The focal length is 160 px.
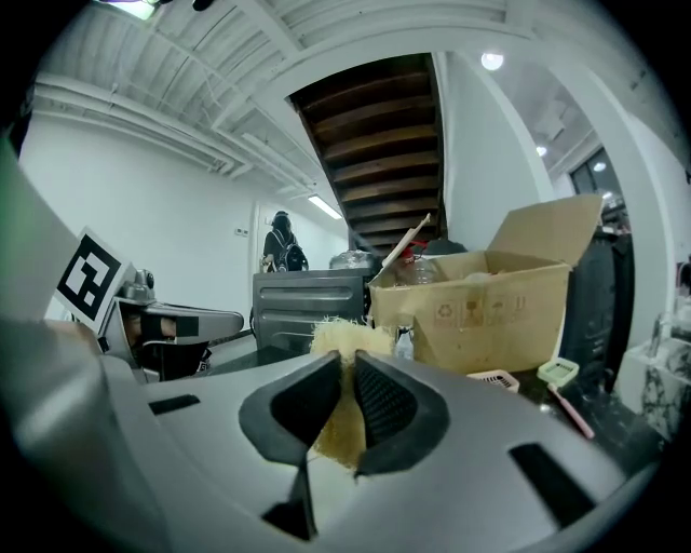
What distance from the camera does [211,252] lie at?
1.67 meters

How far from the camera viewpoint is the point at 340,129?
1250 mm

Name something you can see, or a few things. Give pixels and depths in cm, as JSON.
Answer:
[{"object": "scrubber", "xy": [340, 337], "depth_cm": 11.7}]

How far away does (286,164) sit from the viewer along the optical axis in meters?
1.87

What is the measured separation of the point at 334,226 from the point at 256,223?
7.056 feet

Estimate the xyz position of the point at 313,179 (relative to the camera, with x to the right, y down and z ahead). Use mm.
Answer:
(-549, -1519, 2387)

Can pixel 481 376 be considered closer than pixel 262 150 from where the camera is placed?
Yes

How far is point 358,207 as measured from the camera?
208.1cm

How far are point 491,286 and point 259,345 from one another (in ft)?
2.81

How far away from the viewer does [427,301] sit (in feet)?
1.15

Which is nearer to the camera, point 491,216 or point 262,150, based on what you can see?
point 491,216

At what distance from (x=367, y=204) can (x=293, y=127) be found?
124.5cm

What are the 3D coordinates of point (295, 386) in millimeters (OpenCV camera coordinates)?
(-24, 51, 64)

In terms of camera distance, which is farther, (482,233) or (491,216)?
(482,233)

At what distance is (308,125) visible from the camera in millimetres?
1221

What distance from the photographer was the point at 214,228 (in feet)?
5.56

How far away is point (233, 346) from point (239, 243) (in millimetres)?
1369

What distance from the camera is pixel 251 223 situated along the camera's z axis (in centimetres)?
217.5
